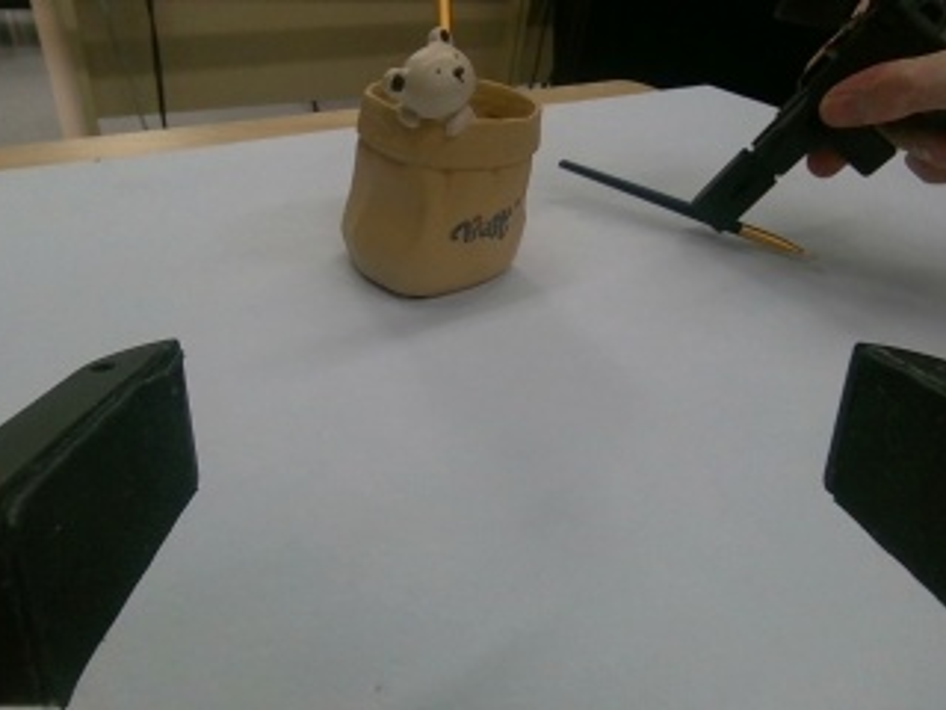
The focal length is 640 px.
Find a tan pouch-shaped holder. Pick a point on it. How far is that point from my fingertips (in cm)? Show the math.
Where the fingertips would meet: at (499, 366), depth ≈ 11.2 cm
Tan pouch-shaped holder: at (436, 196), depth ≈ 25.5 cm
Forward = object depth − fingertip depth = 25.5 − 11.2 = 14.3 cm
Right of the fingertips ≈ -1.2 cm
Down from the fingertips ≈ -6.5 cm
Distance = √(forward² + right² + down²) = √(14.3² + (-1.2)² + (-6.5)²) = 15.8 cm
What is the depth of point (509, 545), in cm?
18.5
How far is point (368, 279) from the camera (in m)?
0.293
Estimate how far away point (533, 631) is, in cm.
16.4
